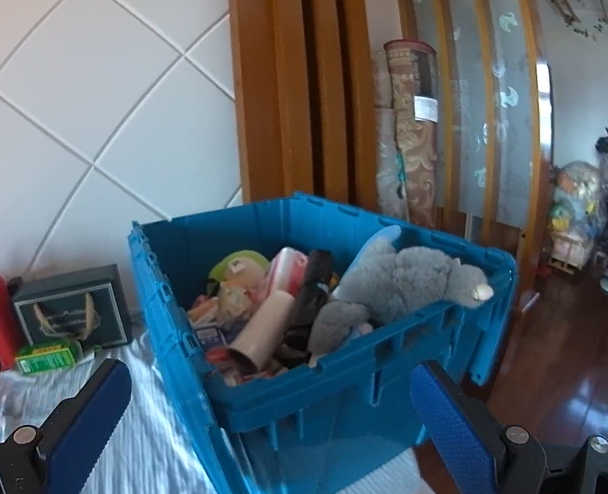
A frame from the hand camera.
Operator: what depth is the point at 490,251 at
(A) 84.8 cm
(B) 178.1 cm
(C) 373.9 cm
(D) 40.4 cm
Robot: (D) 40.4 cm
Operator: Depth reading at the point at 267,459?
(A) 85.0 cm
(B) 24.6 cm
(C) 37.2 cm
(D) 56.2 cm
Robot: (B) 24.6 cm
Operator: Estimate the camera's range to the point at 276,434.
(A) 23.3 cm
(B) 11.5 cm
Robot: (A) 23.3 cm
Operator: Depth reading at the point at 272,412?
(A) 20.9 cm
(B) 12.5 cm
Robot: (A) 20.9 cm
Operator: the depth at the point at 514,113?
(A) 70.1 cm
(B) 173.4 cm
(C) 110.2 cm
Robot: (C) 110.2 cm
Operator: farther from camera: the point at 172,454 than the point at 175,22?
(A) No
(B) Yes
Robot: (A) No
